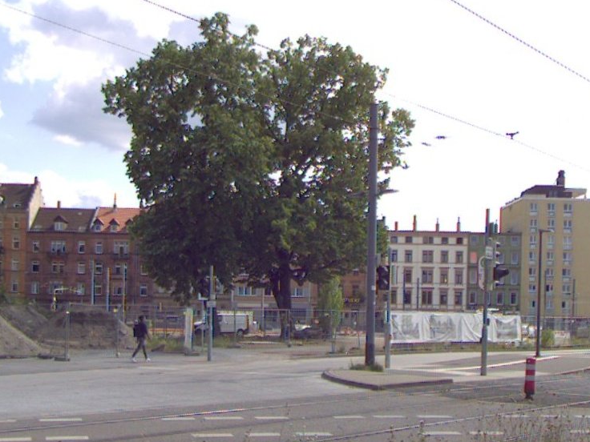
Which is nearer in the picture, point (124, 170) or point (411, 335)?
point (411, 335)

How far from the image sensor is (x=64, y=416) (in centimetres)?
1033

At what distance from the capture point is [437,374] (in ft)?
62.6

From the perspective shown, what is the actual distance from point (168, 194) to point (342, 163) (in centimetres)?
1163

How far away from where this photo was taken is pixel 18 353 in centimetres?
2716

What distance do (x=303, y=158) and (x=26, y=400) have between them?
4773cm

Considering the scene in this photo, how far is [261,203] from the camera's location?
52200mm

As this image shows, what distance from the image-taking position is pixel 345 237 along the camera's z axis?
56116 millimetres

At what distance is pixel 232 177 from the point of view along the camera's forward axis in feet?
160

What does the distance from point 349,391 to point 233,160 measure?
3711 cm

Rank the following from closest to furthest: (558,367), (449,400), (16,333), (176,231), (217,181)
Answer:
(449,400), (558,367), (16,333), (217,181), (176,231)

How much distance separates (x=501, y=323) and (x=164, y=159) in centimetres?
2539

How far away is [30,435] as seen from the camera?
881 cm

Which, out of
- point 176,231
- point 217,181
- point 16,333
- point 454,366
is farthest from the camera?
point 176,231

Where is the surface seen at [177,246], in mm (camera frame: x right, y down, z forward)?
(-7849, 1617, 52242)

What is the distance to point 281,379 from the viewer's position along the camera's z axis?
1742cm

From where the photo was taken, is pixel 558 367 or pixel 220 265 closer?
pixel 558 367

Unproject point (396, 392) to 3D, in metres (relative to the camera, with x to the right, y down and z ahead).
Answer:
(1.93, 3.15, 14.87)

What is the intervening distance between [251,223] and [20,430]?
143ft

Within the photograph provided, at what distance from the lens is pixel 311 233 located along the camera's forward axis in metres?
51.5

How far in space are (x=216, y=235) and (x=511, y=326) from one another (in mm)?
19086

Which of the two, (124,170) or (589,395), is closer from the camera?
(589,395)

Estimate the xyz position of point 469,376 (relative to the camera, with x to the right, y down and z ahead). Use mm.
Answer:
(4334, 3732, 19589)
